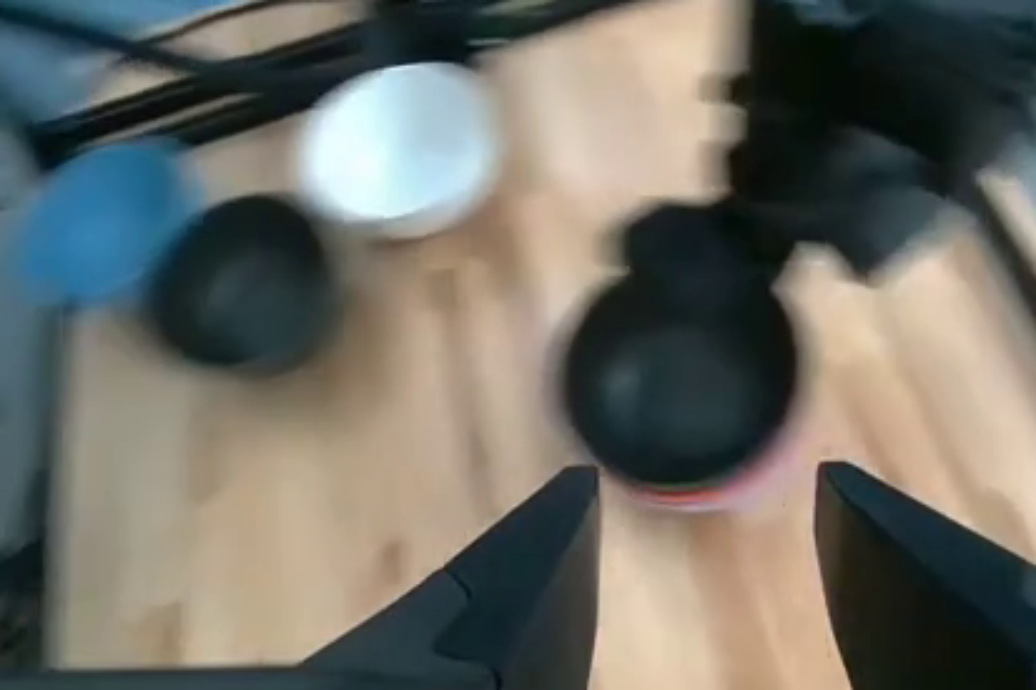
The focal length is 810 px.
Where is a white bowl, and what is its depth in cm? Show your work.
Location: (400, 159)
Opposite edges: (299, 150), (500, 150)
Apparent span = 500 − 299 = 201 px
Actual span ≈ 16.2 cm
Distance = focal length × actual span ÷ apparent span = 810 × 16.2 ÷ 201 = 65.3 cm
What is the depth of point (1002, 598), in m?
0.068
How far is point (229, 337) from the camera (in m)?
0.626
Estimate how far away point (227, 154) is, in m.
0.758
